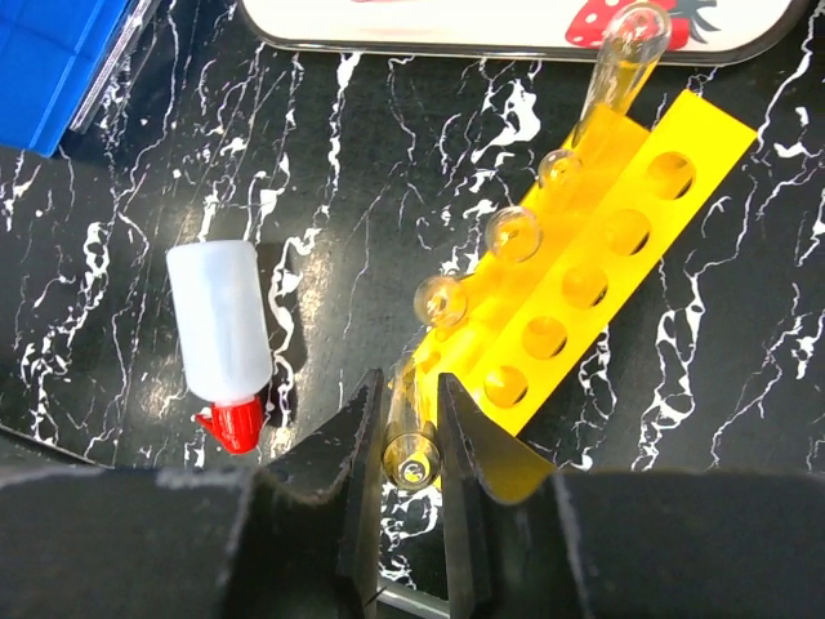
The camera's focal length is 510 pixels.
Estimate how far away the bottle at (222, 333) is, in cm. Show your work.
Actual span ≈ 15.0 cm
Edges: (208, 241), (242, 453)
Apparent span = √((242 - 208)² + (453 - 241)²) = 215 px
Depth = focal length · actual span / apparent span = 510 · 15.0 / 215 = 35.6 cm
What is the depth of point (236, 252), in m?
0.340
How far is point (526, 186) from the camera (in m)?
0.334
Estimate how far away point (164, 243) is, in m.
0.395
